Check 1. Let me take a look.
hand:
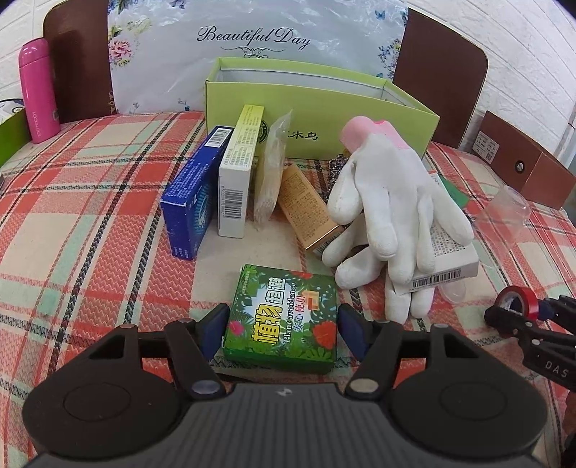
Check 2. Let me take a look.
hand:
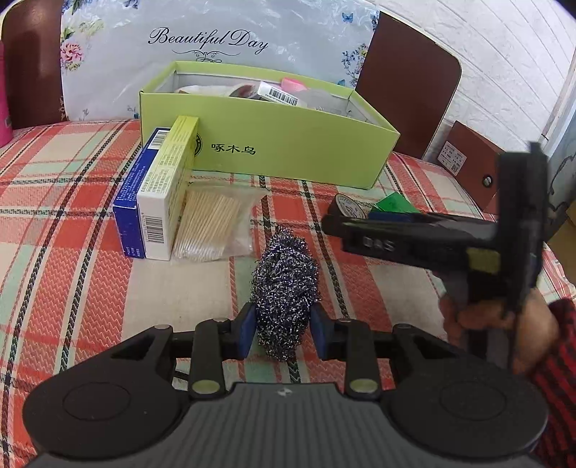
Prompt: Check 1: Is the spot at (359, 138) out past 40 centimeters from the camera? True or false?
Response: False.

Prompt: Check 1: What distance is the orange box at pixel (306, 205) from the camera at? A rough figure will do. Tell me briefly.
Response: 20 centimeters.

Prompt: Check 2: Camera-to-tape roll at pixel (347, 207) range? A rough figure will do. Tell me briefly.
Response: Somewhere near 27 centimeters.

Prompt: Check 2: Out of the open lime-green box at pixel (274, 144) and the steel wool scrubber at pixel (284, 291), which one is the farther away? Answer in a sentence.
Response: It's the open lime-green box.

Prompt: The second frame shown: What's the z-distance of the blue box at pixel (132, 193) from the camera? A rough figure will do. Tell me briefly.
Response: 16 centimeters from the camera.

